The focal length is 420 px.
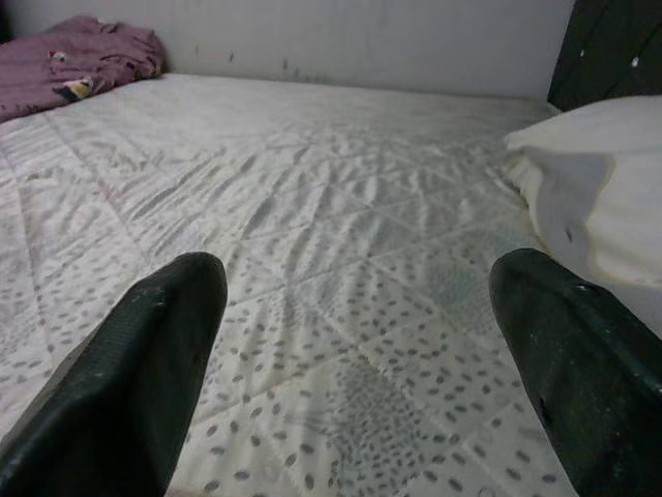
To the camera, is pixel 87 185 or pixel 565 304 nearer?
pixel 565 304

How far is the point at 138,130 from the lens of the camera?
826 millimetres

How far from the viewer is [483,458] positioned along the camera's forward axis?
260 millimetres

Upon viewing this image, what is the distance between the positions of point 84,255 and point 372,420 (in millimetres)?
341

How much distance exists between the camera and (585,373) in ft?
0.21

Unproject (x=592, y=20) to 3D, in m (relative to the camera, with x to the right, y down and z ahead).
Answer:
(0.650, -0.569, 1.048)

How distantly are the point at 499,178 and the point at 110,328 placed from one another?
715mm

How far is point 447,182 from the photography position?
67.1 cm

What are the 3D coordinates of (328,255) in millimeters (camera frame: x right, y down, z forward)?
(-5, 8, 456)

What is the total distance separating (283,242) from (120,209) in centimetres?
22.3

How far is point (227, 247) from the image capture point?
0.46 meters

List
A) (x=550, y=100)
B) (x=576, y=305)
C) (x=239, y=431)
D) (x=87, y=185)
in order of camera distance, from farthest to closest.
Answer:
(x=550, y=100) > (x=87, y=185) > (x=239, y=431) > (x=576, y=305)

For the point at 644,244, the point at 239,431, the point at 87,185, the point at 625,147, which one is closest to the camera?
the point at 239,431

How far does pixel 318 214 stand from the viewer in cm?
54.2

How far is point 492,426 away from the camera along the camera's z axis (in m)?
0.28

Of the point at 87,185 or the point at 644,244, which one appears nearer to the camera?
the point at 644,244

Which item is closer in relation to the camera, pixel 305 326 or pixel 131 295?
pixel 131 295

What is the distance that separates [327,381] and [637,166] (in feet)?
1.10

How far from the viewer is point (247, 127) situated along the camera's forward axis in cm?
87.9

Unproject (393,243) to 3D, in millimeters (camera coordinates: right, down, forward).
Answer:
(70, -4, 488)

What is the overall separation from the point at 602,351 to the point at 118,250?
18.38 inches

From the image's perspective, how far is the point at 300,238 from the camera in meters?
0.48
